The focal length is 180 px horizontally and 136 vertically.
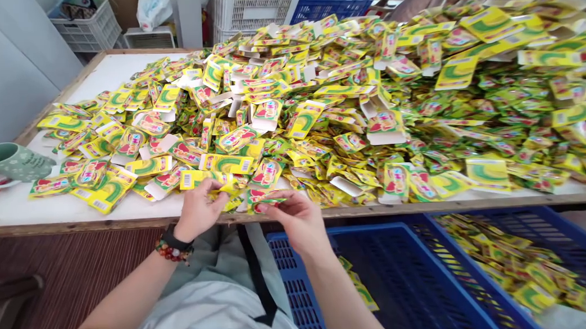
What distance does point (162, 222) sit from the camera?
290 mm

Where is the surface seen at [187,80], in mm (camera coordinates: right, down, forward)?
(-257, -297, 384)

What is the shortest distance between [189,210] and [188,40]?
2093 mm

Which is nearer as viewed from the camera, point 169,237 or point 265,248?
point 169,237

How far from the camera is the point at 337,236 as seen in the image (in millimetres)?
1132

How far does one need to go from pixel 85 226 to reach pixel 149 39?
7.180 ft

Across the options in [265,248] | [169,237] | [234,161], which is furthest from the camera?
[265,248]

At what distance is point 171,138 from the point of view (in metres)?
0.316

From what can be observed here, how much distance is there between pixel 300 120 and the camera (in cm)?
46.8

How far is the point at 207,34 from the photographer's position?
1.544m

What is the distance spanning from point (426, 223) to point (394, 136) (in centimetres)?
60.4

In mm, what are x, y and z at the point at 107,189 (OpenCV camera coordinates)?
(-381, 82, 265)

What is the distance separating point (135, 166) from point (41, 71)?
1.280 meters

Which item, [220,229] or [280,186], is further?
[220,229]

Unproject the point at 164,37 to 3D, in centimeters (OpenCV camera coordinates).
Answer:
(-111.7, -162.0, 123.7)

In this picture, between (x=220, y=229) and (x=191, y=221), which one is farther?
(x=220, y=229)

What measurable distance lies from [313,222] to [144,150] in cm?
40.2

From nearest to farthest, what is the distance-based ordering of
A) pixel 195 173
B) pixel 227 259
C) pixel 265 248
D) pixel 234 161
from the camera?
pixel 195 173, pixel 234 161, pixel 227 259, pixel 265 248

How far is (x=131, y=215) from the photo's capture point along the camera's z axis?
0.294 m

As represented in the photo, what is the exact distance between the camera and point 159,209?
1.060 feet

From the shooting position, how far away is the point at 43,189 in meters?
0.208

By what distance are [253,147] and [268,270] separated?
38.1cm

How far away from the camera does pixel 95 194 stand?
25.3cm
